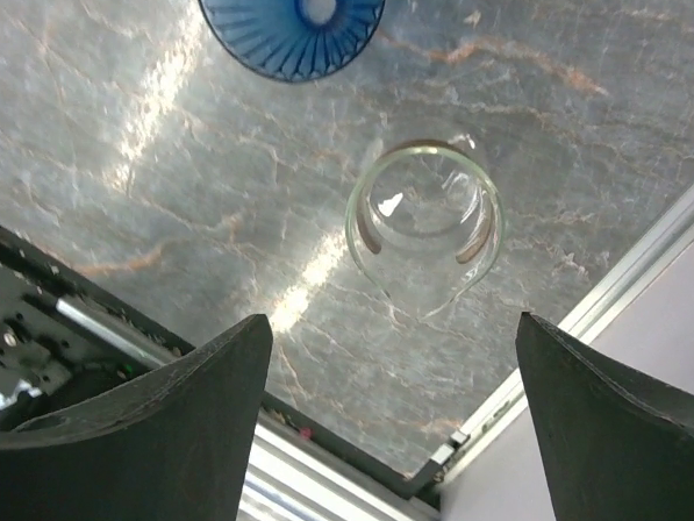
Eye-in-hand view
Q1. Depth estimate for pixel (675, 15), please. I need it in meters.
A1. 0.295 m.

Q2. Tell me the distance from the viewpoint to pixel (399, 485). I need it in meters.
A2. It's roughly 0.450 m from the lens.

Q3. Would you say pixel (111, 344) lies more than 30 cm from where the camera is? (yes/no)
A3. yes

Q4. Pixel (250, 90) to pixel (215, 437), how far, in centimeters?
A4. approx 28.7 cm

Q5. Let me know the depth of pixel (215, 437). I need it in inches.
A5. Looks like 4.3 in.

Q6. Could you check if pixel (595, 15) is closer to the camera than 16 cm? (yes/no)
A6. no

